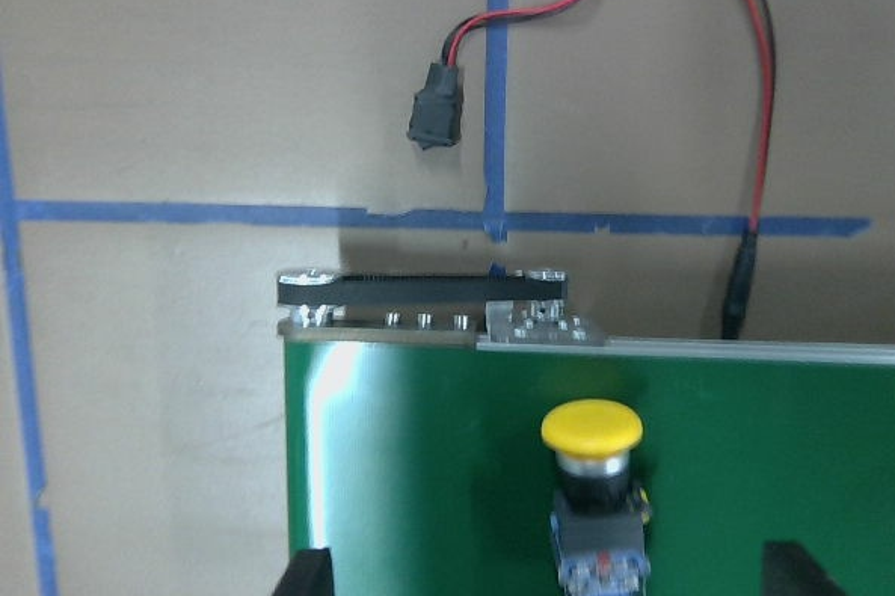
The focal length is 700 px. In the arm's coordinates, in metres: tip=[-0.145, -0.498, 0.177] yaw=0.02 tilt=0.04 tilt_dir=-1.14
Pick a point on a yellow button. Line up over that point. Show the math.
Yellow button: pixel (584, 427)
Going straight down, the gripper lands at: (515, 403)
Gap right in the picture ≈ 0.027 m
Gap up in the picture ≈ -0.008 m
Picture right, in the arm's axes = (cos(yaw), sin(yaw)) = (cos(0.02), sin(0.02)) = (1.000, 0.020)
Picture up, in the arm's axes = (-sin(yaw), cos(yaw)) = (-0.020, 1.000)
Move = gap right · picture right + gap up · picture up = 0.027 · (1.000, 0.020) + (-0.008) · (-0.020, 1.000) = (0.027, -0.007) m
Goal = tip + move = (-0.145, -0.498) + (0.027, -0.007) = (-0.118, -0.505) m
Length of the move = √(0.027² + (-0.007)²) = 0.028 m
Lined up before moving (within 0.02 m)? 0.028 ≥ 0.02, so no
